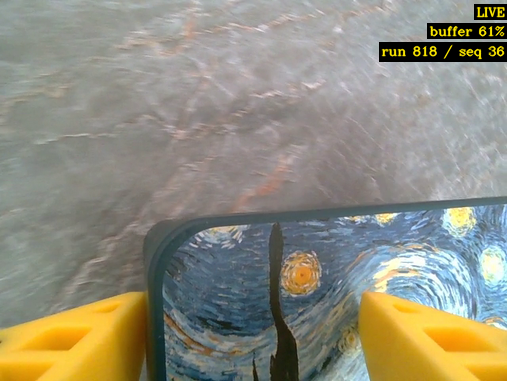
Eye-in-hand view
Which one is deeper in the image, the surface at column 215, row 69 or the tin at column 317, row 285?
The surface at column 215, row 69
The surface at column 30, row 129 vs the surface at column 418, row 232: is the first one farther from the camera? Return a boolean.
True
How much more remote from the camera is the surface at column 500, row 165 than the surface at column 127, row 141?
10.5 centimeters
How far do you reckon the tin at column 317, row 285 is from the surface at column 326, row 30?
16.3 centimeters
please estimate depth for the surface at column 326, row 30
18.9 centimeters
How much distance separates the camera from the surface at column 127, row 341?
7.7 centimeters
